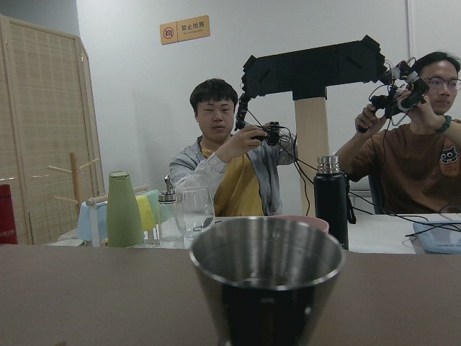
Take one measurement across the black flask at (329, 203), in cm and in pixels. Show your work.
True span ≈ 6.6 cm
Opposite edges: (315, 204), (345, 202)
Span in the image = √((345 − 315)² + (204 − 202)²) = 30 px
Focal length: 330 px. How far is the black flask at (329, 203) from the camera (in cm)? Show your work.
Depth = focal length × true span ÷ span in the image = 330 × 6.6 ÷ 30 = 72.6 cm
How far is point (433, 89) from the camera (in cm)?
133.8
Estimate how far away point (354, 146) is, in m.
1.25
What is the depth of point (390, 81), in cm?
101.3
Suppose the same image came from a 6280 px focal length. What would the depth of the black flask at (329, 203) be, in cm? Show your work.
Depth = focal length × true span ÷ span in the image = 6280 × 6.6 ÷ 30 = 1381.6 cm
